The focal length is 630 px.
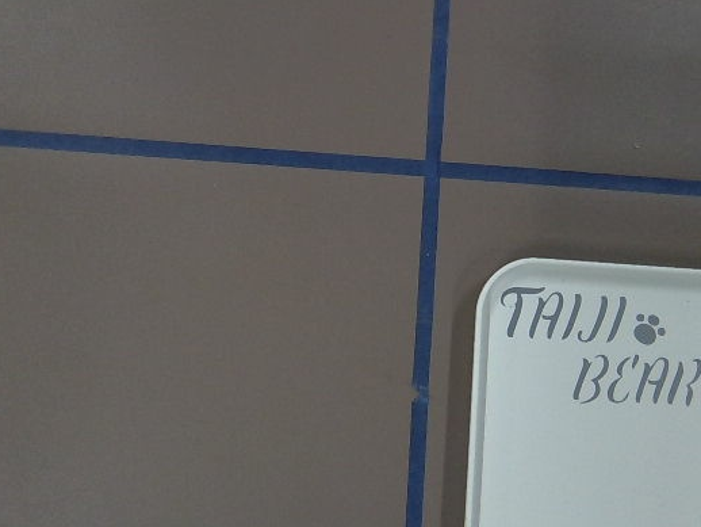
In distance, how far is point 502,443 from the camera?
1.233 ft

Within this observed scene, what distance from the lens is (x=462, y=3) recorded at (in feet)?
1.28

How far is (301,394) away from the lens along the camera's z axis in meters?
0.37

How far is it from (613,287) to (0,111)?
38.1 centimetres

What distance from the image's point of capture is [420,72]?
386 mm

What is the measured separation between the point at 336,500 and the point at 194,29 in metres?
0.29

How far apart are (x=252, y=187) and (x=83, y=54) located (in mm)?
127

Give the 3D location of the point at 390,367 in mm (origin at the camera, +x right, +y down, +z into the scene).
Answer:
(24, 63, 377)

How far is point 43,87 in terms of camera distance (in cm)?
37.3

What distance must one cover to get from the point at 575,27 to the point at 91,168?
1.008 ft

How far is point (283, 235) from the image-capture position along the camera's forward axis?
377 mm

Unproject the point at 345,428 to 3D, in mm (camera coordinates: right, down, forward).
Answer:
(-3, 98, 373)

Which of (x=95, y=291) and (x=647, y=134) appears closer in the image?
(x=95, y=291)

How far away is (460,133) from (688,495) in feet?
0.86

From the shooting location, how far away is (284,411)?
372 millimetres

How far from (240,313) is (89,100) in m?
0.15

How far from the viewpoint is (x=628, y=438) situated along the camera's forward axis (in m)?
0.38

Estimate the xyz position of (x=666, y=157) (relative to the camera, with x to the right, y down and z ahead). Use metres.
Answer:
(0.197, -0.066, 0.393)

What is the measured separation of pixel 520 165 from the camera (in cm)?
38.7
